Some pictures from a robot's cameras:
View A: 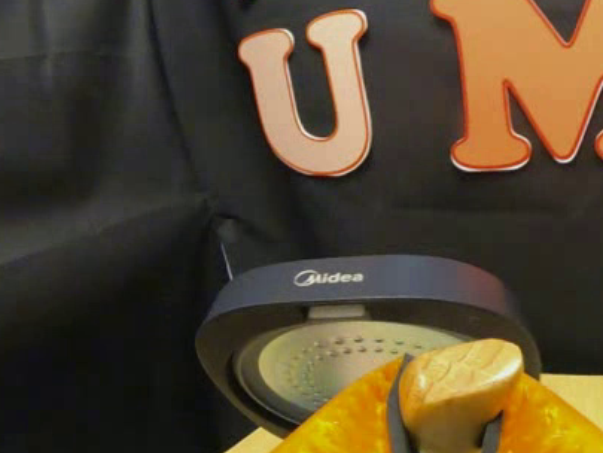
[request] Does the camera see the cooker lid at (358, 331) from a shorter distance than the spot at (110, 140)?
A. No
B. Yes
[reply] B
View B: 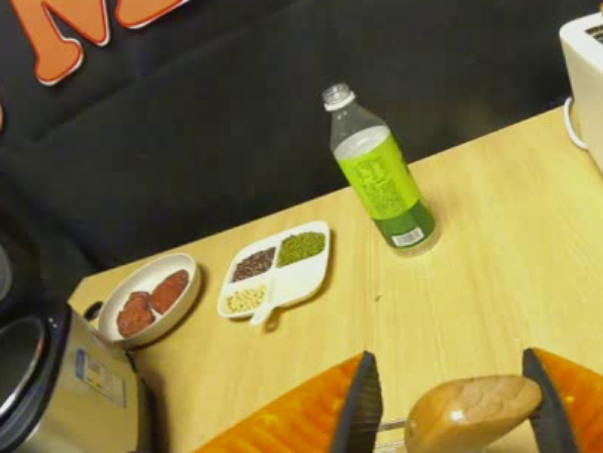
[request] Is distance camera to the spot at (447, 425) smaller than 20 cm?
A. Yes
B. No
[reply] A
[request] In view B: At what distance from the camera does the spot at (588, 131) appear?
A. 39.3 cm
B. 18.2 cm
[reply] A
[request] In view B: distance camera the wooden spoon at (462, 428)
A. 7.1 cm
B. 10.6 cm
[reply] B
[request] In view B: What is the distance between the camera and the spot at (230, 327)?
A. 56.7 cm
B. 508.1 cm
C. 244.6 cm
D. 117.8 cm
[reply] A
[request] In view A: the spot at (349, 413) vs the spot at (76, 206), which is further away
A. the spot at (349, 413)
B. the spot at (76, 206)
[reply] B
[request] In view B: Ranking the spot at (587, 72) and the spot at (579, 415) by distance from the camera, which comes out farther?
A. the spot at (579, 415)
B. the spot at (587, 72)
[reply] B
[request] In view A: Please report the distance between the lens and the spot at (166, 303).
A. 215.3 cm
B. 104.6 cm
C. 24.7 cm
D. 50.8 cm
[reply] B
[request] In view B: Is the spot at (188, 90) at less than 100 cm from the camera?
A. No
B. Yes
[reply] B
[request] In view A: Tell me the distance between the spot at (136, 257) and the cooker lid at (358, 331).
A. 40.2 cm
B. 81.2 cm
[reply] B
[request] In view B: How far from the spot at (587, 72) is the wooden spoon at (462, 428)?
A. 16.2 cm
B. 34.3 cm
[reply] B
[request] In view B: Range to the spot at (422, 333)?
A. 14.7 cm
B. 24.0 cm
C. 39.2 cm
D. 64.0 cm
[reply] C
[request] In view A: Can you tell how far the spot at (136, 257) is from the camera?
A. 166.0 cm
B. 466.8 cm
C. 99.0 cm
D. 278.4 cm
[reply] C
